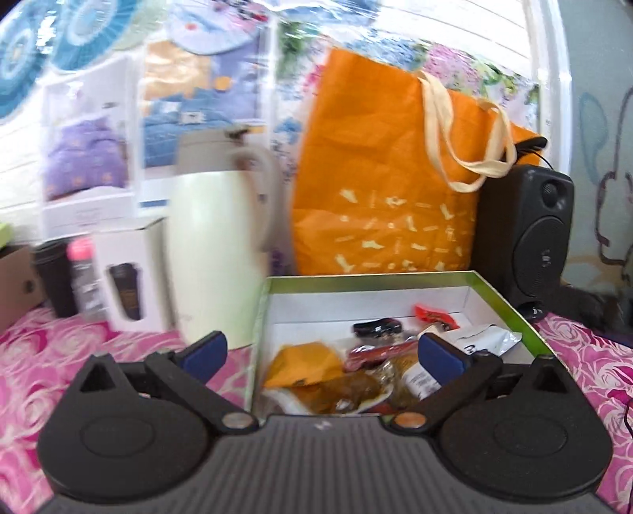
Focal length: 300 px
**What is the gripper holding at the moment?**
Nothing

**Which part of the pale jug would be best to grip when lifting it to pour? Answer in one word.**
Handle

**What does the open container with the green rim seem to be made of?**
Cardboard

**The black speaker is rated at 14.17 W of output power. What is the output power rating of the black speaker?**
14.17 W

**What's the distance between the orange tote bag at 379,189 and the small red packet at 435,316?**
18.2 centimeters

